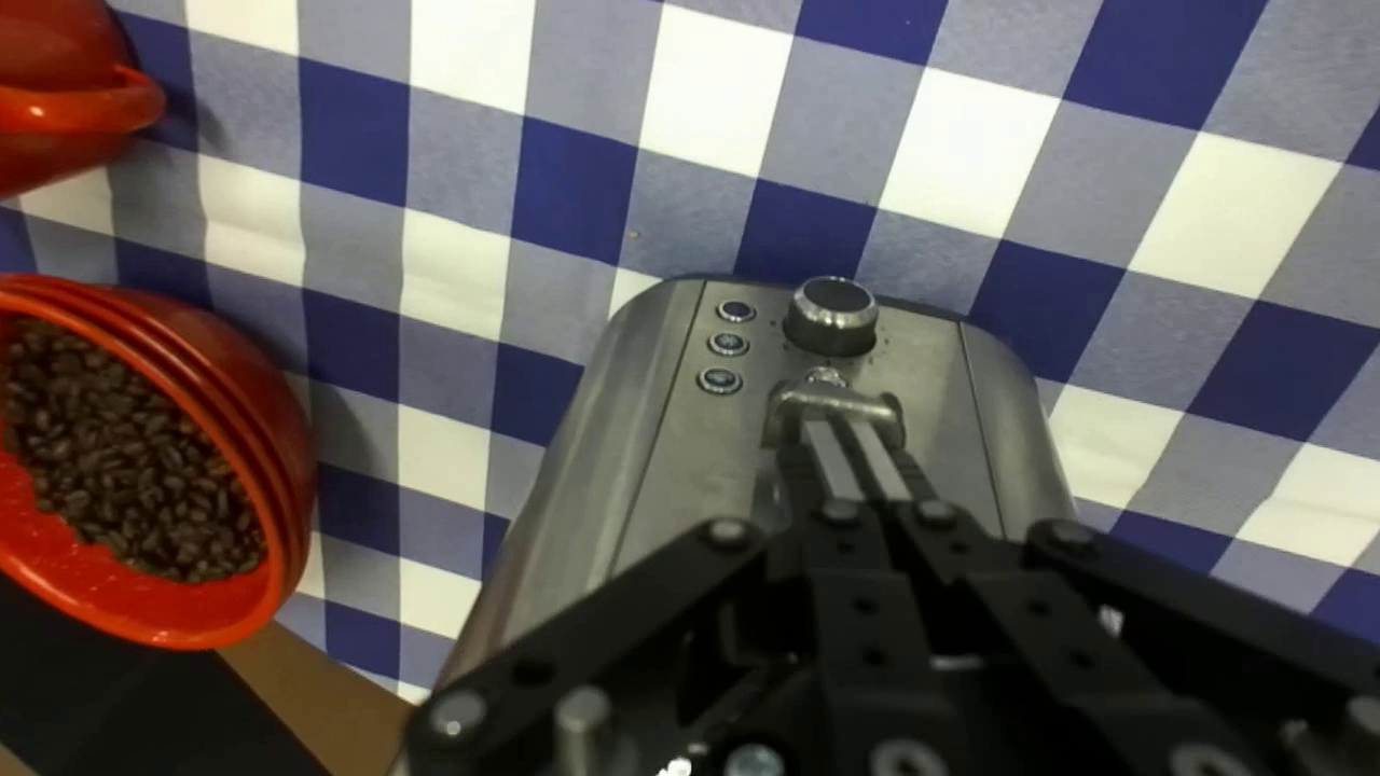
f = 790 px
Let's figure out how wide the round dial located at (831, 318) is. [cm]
I'd estimate 2.5 centimeters.
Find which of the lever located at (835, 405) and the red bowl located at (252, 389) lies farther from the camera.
The red bowl is deeper.
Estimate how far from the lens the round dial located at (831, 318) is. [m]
The depth is 0.219 meters.
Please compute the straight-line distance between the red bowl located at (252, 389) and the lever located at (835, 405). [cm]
Approximately 21.6 centimeters.
